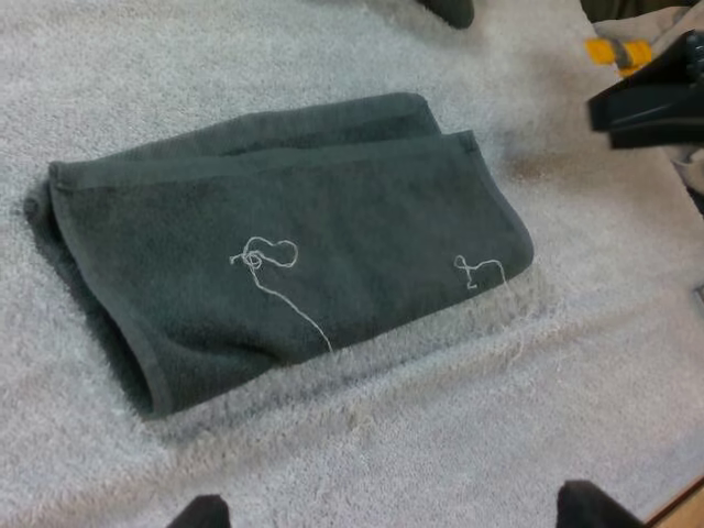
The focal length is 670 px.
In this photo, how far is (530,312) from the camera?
430 millimetres

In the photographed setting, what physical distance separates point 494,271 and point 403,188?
0.256 ft

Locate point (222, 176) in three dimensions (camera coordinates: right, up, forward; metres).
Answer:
(-0.071, 0.049, 0.333)

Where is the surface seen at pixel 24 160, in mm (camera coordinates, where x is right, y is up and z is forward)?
(-147, 49, 289)

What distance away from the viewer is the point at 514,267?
1.407ft

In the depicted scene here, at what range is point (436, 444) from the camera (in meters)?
0.350

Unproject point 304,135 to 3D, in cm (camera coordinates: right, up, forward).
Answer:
(-3.5, 7.8, 37.5)

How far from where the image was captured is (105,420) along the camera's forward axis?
0.878 ft

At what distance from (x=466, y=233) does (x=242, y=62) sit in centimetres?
16.6

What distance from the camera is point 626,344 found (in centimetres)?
47.1

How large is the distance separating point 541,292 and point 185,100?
0.251 metres

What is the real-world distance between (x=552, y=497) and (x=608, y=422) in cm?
7.7

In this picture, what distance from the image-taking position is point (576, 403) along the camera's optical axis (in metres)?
0.420

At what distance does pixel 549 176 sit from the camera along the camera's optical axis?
50.2 centimetres

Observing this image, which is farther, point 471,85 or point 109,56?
point 471,85

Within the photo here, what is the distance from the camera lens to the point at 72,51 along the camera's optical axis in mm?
322

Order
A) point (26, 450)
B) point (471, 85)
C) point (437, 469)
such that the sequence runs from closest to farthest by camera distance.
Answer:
1. point (26, 450)
2. point (437, 469)
3. point (471, 85)

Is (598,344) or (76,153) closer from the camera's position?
(76,153)

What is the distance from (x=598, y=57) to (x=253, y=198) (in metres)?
0.420

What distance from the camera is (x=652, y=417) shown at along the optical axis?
17.87 inches

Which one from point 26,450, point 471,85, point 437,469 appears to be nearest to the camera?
point 26,450

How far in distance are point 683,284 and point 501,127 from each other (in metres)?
0.200

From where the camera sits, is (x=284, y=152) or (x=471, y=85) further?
(x=471, y=85)
